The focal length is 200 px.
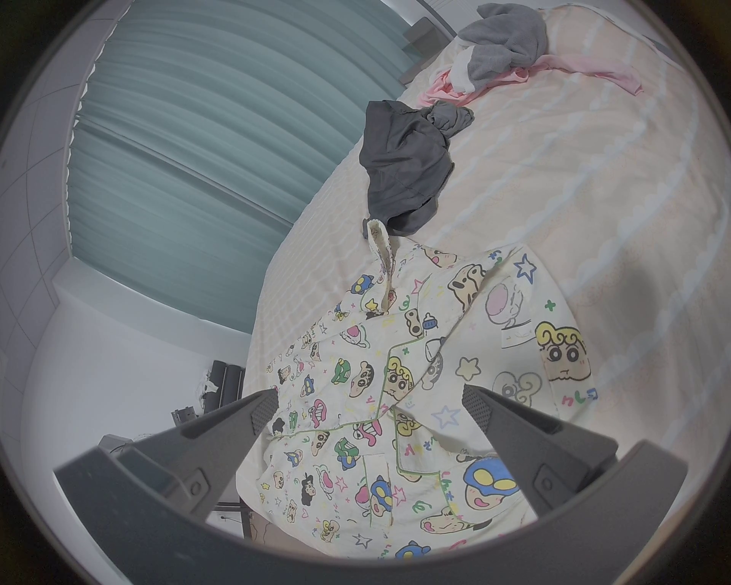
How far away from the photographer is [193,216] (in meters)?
1.23

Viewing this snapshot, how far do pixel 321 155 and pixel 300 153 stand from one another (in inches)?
5.96

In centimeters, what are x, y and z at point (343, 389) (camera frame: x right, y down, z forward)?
(-3.3, 14.5, 27.8)

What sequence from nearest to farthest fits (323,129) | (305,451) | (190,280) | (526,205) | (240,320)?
(526,205), (305,451), (323,129), (190,280), (240,320)

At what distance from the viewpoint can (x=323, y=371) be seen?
34.6 cm

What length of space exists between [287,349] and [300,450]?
248 mm

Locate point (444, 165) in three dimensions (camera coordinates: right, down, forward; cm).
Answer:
(13.6, -21.9, 29.1)

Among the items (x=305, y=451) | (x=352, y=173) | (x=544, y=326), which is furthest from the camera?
(x=352, y=173)

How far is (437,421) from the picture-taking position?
165 mm

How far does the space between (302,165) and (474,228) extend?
140.4 centimetres

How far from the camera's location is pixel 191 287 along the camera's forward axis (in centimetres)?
169.2

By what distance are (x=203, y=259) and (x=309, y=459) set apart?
199.1cm

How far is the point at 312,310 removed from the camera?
48.5cm

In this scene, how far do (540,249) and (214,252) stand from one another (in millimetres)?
2077

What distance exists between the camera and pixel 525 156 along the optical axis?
7.13 inches

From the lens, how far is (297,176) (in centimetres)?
125.5

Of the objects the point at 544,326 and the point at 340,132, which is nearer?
the point at 544,326

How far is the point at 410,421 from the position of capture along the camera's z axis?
7.21 inches

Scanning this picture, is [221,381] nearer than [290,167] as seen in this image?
No

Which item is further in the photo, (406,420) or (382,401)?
(382,401)

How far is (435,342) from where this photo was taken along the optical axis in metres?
0.19

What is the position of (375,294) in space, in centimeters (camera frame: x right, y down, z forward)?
(1.4, 0.2, 28.6)

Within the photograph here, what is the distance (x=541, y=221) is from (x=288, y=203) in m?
1.57
